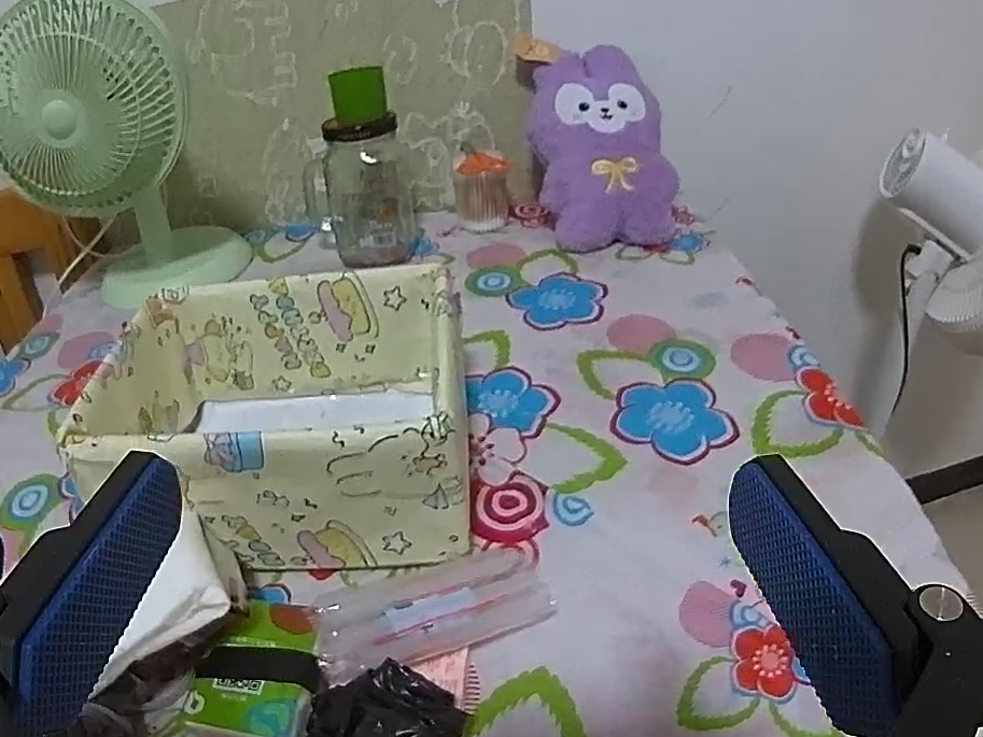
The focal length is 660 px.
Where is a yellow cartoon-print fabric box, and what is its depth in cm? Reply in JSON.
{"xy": [286, 470], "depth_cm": 27.3}
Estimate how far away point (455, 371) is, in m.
0.311
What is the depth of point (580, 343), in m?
0.481
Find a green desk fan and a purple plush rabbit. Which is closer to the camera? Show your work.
Green desk fan: at (82, 137), depth ≈ 48.9 cm
Purple plush rabbit: at (603, 147), depth ≈ 60.8 cm
Compare the depths: 48.9 < 60.8
Answer: green desk fan
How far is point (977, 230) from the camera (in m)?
0.570
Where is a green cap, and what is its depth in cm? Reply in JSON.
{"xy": [361, 97], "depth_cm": 58.0}
